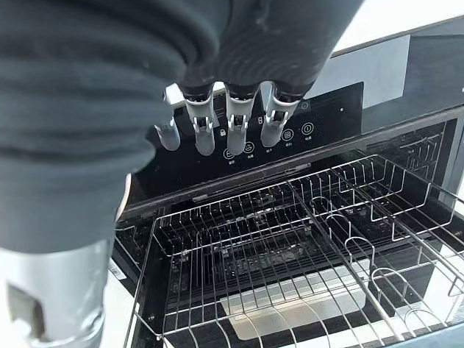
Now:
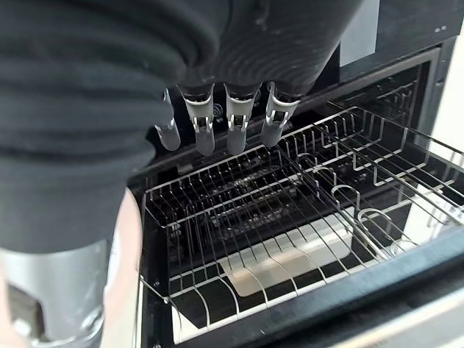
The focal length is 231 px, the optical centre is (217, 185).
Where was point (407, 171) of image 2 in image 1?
[428, 228]
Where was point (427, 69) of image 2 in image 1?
[454, 126]
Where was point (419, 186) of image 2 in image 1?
[441, 246]
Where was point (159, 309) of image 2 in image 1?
[150, 345]
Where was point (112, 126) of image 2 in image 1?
on the gripper
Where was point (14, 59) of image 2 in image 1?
on the gripper
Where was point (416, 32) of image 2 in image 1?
[442, 90]
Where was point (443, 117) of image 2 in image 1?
out of view
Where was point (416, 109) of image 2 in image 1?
[441, 165]
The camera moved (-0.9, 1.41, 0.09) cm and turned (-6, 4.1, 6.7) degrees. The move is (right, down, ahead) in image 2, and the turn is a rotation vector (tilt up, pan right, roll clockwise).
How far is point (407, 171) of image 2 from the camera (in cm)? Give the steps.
Match in image 1: (428, 228)
Lens distortion: small
Without the rotation = (428, 228) rotated by (6, -4.1, -6.7) degrees = (400, 179)
Disparity in y = 179 - 171 = 8 px, too small to triangulate
Estimated depth ≈ 42.5 cm
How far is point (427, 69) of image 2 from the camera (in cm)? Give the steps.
Match in image 1: (454, 126)
Lens distortion: small
Without the rotation = (454, 126) rotated by (6, -4.1, -6.7) degrees = (421, 78)
Disparity in y = 78 - 69 = 9 px, too small to triangulate
Estimated depth ≈ 34.7 cm
